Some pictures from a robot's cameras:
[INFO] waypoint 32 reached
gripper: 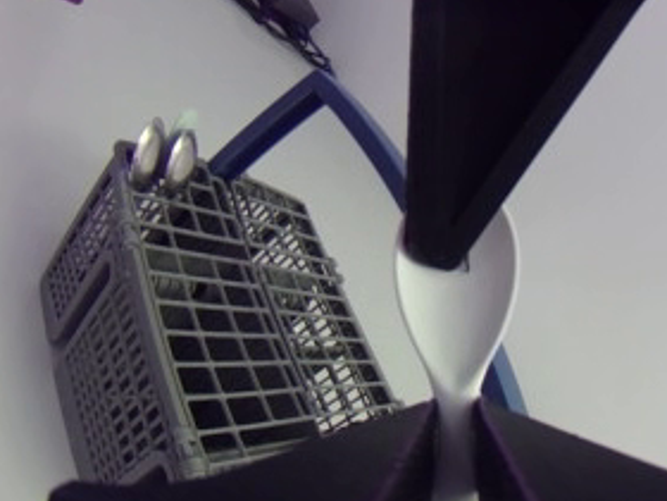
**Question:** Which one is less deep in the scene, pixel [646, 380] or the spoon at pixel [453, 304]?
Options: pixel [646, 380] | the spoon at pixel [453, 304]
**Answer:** the spoon at pixel [453, 304]

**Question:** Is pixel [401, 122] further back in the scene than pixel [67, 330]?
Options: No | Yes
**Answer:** Yes

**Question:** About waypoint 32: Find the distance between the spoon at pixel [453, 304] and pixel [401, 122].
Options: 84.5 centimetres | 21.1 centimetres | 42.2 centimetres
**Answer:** 84.5 centimetres

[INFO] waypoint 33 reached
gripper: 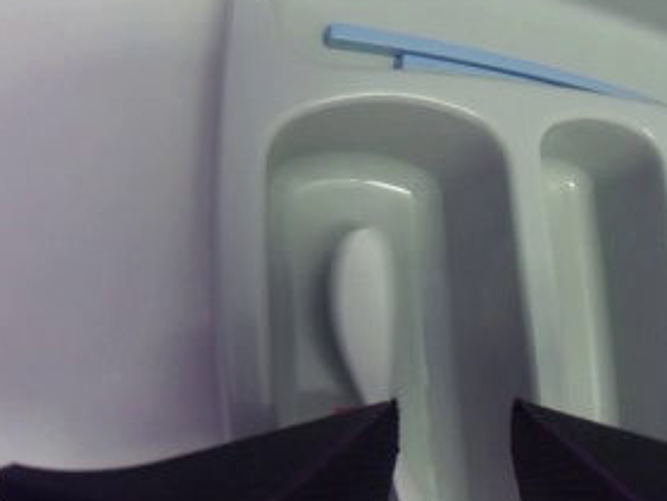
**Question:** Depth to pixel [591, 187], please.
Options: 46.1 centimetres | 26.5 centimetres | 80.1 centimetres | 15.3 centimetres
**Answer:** 15.3 centimetres

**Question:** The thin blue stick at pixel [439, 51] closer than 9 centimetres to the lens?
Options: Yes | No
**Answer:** No

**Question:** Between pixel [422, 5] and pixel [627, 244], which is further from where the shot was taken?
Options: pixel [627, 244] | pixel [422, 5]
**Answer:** pixel [422, 5]

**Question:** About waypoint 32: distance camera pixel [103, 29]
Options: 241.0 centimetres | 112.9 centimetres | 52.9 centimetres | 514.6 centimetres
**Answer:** 52.9 centimetres

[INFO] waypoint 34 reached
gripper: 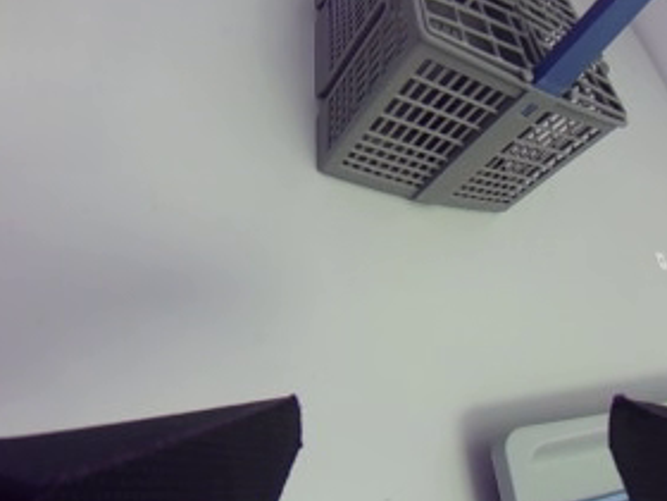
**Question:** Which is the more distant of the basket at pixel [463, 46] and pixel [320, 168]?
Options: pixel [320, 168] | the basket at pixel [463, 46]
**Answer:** pixel [320, 168]

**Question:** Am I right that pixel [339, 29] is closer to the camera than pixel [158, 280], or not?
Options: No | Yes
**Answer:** No

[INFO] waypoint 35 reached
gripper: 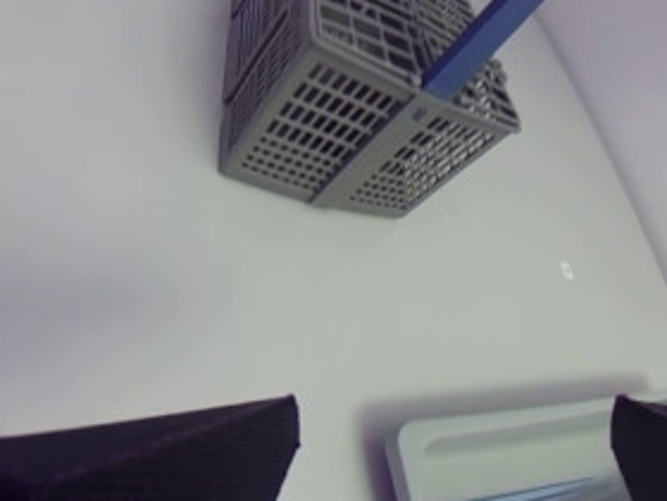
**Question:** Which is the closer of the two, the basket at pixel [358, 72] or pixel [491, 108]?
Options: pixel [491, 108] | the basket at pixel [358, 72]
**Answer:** the basket at pixel [358, 72]

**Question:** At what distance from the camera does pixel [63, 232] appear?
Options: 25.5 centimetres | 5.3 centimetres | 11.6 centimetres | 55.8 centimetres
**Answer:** 25.5 centimetres

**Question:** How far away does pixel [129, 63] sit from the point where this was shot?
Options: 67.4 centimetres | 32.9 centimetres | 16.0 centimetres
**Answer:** 32.9 centimetres

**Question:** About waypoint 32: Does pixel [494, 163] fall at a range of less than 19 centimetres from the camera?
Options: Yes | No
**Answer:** Yes

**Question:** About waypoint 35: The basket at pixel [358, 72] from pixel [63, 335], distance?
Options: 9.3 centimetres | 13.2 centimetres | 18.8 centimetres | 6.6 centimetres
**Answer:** 18.8 centimetres

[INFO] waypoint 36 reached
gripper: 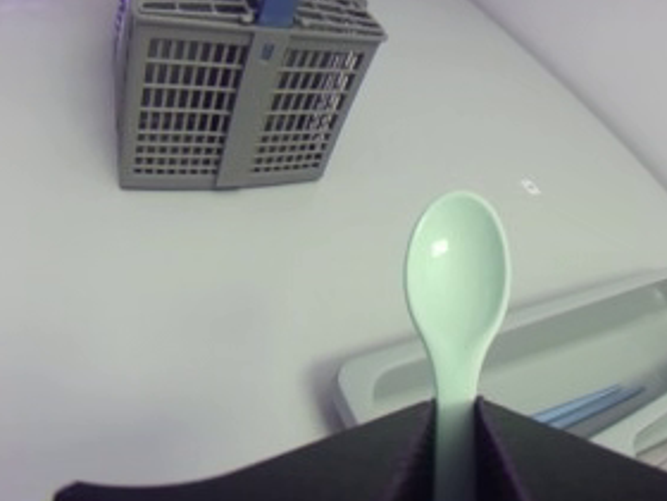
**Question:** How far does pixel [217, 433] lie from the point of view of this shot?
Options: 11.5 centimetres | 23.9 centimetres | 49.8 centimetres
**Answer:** 23.9 centimetres

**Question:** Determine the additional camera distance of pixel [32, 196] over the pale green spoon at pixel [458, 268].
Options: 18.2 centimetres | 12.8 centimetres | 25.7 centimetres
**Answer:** 18.2 centimetres

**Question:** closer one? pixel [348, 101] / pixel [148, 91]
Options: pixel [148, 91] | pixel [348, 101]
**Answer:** pixel [148, 91]

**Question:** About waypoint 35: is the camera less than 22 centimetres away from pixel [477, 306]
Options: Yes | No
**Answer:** No

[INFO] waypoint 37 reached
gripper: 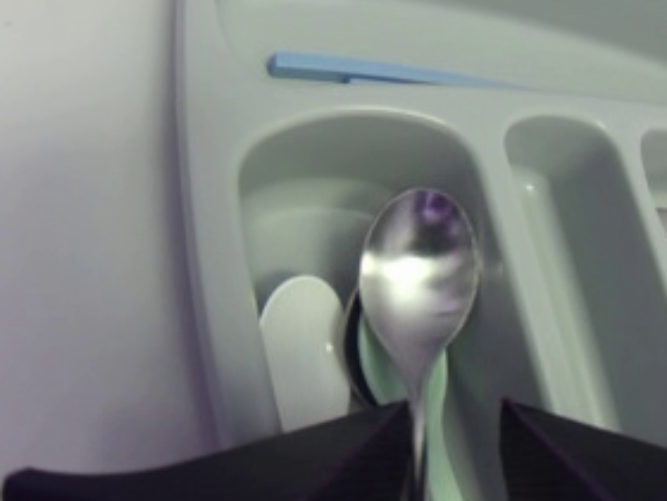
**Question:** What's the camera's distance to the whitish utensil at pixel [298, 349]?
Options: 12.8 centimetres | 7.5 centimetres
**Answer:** 12.8 centimetres

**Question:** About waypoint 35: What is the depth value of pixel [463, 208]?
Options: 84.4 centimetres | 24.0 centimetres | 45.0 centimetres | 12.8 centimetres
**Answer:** 45.0 centimetres

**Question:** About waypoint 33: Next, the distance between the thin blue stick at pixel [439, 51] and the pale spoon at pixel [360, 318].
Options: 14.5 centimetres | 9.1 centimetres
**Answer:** 9.1 centimetres

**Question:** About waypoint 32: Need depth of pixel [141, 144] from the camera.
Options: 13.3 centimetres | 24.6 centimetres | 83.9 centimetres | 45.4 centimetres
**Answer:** 24.6 centimetres

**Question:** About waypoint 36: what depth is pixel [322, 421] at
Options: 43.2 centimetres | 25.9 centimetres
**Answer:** 25.9 centimetres

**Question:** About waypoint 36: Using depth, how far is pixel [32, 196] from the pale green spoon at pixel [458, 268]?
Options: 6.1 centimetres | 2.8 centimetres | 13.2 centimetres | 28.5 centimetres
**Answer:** 28.5 centimetres

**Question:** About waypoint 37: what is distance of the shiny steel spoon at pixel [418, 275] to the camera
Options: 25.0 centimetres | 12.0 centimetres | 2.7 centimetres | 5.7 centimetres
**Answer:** 12.0 centimetres

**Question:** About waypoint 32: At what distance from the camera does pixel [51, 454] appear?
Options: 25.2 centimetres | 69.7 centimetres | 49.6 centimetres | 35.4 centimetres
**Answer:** 25.2 centimetres

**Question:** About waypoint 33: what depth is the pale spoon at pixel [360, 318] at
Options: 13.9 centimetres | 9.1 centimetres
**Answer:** 13.9 centimetres

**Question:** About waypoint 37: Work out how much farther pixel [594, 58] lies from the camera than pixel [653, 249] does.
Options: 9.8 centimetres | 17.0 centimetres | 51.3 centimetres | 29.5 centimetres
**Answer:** 9.8 centimetres

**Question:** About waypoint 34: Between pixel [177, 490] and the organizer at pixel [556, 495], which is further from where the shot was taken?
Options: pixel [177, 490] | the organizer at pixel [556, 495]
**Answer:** the organizer at pixel [556, 495]

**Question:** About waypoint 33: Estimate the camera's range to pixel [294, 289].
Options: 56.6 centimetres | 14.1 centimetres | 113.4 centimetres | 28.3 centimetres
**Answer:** 14.1 centimetres

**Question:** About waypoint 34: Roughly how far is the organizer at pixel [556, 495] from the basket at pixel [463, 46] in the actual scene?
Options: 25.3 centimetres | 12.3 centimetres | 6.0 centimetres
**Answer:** 25.3 centimetres

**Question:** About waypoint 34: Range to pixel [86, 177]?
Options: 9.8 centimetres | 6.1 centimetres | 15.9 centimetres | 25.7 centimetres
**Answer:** 25.7 centimetres

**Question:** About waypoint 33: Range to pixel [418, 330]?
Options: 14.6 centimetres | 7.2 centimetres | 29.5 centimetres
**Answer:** 14.6 centimetres

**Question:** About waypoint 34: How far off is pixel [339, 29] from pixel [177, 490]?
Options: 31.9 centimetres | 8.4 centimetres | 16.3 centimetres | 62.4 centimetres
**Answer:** 31.9 centimetres

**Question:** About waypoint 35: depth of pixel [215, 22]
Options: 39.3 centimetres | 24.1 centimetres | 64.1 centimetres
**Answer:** 39.3 centimetres

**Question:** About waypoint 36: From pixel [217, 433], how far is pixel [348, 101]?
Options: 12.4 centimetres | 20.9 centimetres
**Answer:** 20.9 centimetres

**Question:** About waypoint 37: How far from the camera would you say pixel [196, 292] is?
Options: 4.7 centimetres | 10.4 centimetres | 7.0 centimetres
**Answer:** 10.4 centimetres

